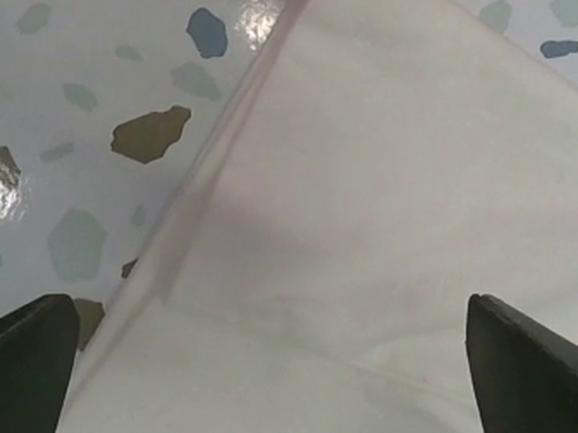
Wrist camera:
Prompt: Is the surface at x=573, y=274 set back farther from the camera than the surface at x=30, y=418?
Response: yes

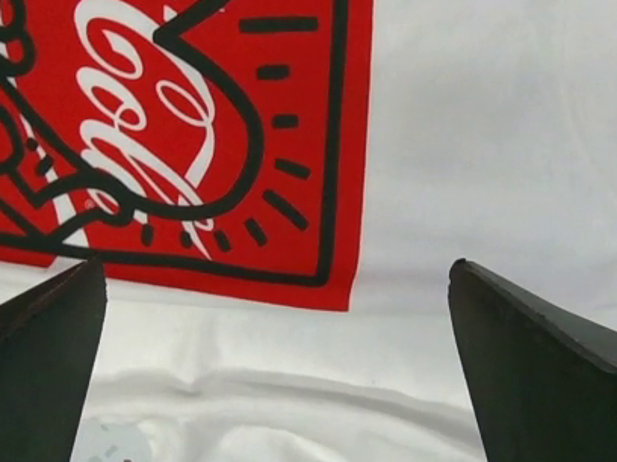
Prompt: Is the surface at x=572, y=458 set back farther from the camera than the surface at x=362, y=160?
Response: no

